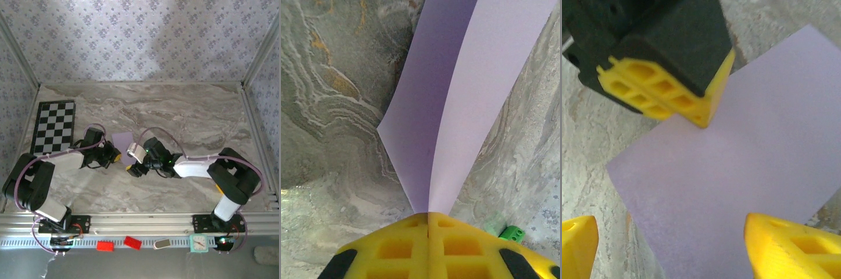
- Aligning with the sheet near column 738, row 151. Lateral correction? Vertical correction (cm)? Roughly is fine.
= 4 right, 1 up
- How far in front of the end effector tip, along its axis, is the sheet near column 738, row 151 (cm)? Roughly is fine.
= 4
